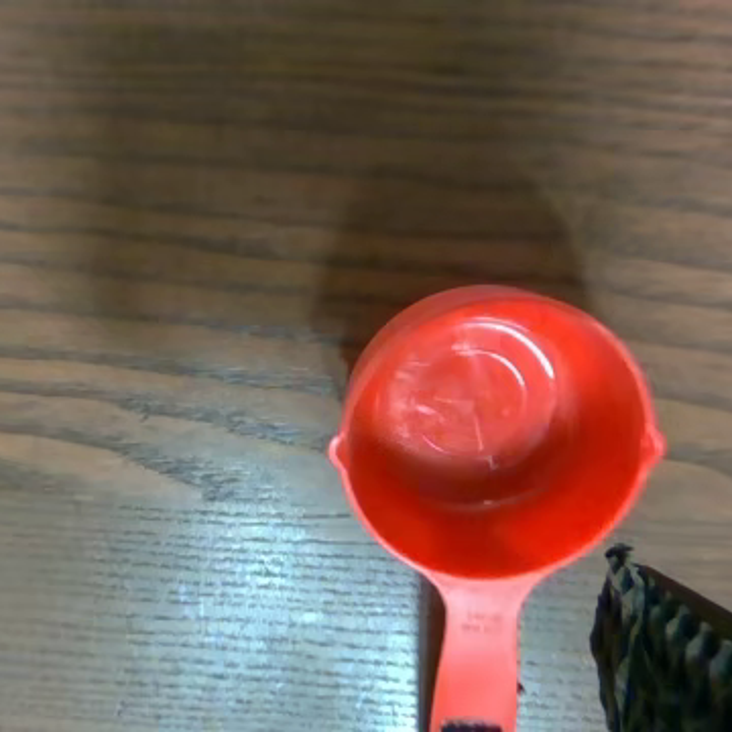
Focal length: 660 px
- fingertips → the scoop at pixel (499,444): 86 millimeters
